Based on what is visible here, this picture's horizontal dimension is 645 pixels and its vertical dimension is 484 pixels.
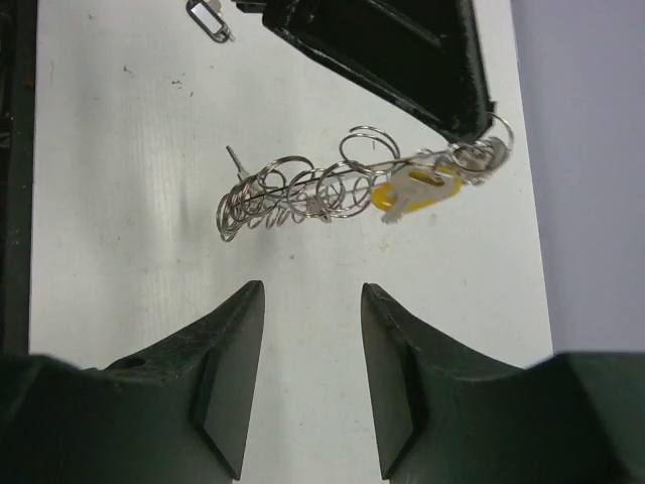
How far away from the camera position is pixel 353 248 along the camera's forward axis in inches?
17.92

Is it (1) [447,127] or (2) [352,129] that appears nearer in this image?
(1) [447,127]

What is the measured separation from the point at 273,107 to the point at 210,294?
0.208 metres

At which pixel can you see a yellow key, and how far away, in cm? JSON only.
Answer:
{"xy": [419, 189], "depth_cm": 15.9}

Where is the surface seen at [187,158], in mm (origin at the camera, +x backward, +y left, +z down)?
(-367, 123, -76)

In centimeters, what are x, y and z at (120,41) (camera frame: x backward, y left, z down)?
(-34.9, 17.8, -17.7)

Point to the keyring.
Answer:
[303, 190]

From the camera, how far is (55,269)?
30.1 centimetres

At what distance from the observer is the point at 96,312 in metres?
0.312

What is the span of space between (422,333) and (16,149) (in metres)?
0.342

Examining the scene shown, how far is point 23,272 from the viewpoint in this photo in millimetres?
292

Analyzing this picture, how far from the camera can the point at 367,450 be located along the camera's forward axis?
429 mm

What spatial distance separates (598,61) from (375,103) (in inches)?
15.38

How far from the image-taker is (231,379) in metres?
0.088

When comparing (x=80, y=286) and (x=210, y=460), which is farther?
(x=80, y=286)

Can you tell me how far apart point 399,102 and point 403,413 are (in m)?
0.109

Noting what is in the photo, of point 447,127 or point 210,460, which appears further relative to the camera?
point 447,127

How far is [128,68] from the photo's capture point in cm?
34.9

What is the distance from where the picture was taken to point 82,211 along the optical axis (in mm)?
316
